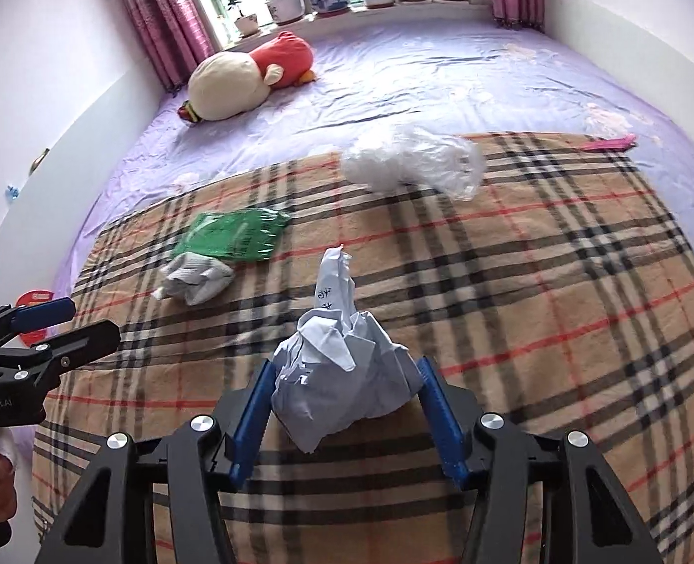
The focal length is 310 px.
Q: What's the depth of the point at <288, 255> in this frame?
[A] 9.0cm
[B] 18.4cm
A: [B] 18.4cm
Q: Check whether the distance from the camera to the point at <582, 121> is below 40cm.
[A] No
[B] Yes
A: [A] No
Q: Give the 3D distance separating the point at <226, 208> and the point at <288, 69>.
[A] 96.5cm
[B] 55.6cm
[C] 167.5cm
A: [A] 96.5cm
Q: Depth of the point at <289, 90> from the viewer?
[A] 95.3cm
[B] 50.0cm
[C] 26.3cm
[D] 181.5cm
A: [A] 95.3cm
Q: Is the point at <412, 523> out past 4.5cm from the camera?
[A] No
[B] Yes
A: [B] Yes
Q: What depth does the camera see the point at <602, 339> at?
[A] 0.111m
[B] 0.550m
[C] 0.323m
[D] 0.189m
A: [A] 0.111m
